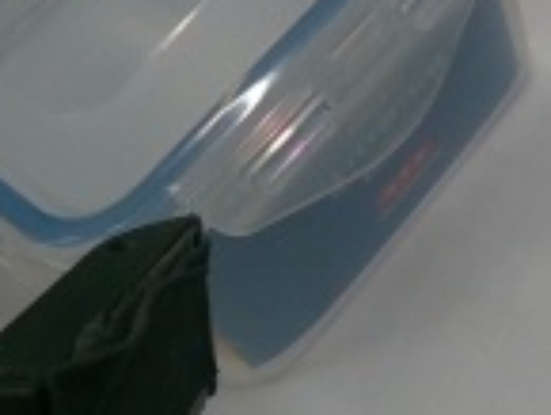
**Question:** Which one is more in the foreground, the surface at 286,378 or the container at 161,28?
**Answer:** The container at 161,28

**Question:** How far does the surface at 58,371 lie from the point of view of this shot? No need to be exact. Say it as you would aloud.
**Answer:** Seven centimetres

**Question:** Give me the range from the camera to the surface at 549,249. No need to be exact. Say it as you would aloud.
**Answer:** Eighteen centimetres

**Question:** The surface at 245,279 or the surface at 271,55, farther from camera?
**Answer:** The surface at 245,279

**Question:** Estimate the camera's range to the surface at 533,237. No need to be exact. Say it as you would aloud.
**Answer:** Eighteen centimetres

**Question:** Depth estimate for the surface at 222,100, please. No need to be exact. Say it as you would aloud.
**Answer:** Fifteen centimetres

